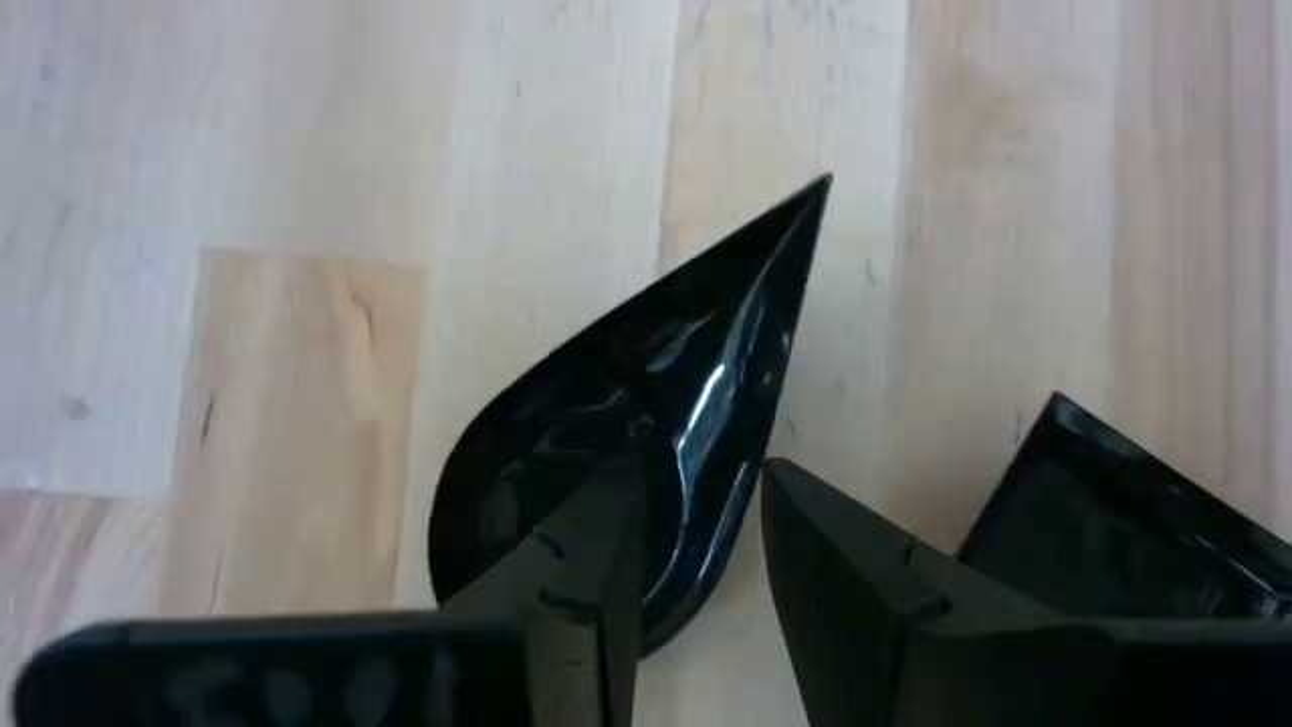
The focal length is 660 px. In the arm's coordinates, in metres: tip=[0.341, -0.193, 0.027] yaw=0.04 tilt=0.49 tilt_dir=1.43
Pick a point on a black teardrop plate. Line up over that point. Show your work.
Black teardrop plate: at (604, 437)
Spot straight below the gripper: (702, 481)
Error right in the image: about -0.018 m
Error up in the image: about 0.008 m
Image right, in the arm's axes = (cos(yaw), sin(yaw)) = (cos(0.04), sin(0.04)) = (0.999, 0.040)
Image up, in the arm's axes = (-sin(yaw), cos(yaw)) = (-0.040, 0.999)
Move = error right * image right + error up * image up = -0.018 * (0.999, 0.040) + 0.008 * (-0.040, 0.999) = (-0.018, 0.007) m
New position = tip + move = (0.341, -0.193) + (-0.018, 0.007) = (0.323, -0.186) m
Distance to move = sqrt((-0.018)^2 + 0.007^2) = 0.019 m
Lined up before moving (within 0.02 m)? 0.019 < 0.02, so yes
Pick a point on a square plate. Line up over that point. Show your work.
Square plate: at (1111, 530)
Spot straight below the gripper: (702, 481)
Error right in the image: about 0.079 m
Error up in the image: about -0.010 m
Image right, in the arm's axes = (cos(yaw), sin(yaw)) = (cos(0.04), sin(0.04)) = (0.999, 0.040)
Image up, in the arm's axes = (-sin(yaw), cos(yaw)) = (-0.040, 0.999)
Move = error right * image right + error up * image up = 0.079 * (0.999, 0.040) + (-0.010) * (-0.040, 0.999) = (0.079, -0.007) m
New position = tip + move = (0.341, -0.193) + (0.079, -0.007) = (0.420, -0.200) m
Distance to move = sqrt(0.079^2 + (-0.007)^2) = 0.079 m
Lined up before moving (within 0.02 m)? 0.079 >= 0.02, so no
